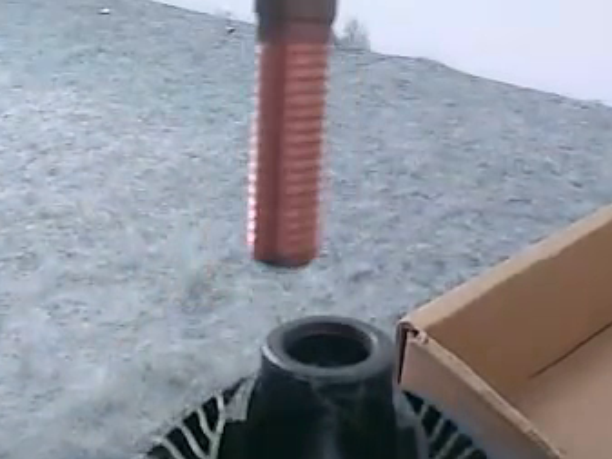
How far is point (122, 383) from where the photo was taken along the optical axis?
236 mm

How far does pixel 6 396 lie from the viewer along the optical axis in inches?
9.15

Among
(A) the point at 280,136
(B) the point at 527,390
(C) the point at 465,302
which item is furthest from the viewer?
(B) the point at 527,390

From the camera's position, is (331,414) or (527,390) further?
(527,390)

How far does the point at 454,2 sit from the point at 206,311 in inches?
10.62

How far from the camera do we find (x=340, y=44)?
1.670 ft

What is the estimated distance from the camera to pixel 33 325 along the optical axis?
0.854 ft

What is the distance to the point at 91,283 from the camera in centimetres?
28.1

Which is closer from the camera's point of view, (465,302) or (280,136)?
(280,136)

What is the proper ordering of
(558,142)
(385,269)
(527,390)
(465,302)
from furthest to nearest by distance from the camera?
(558,142) → (385,269) → (527,390) → (465,302)

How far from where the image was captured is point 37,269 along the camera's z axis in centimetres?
28.9

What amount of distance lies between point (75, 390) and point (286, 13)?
176 mm

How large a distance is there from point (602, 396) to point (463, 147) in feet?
0.573

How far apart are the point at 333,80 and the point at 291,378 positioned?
359 millimetres

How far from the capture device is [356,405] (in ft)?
0.358

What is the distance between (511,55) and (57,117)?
23.9 centimetres

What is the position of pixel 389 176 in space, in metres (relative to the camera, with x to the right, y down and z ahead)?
(0.036, -0.023, 0.348)

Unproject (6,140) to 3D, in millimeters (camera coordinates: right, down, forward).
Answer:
(-135, -40, 384)

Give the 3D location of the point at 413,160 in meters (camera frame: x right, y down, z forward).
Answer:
(0.048, -0.031, 0.363)

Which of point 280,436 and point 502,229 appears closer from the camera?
point 280,436

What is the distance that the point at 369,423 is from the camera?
0.111m

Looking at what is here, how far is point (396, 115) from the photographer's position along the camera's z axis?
0.409 m

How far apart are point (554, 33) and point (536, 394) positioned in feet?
0.851
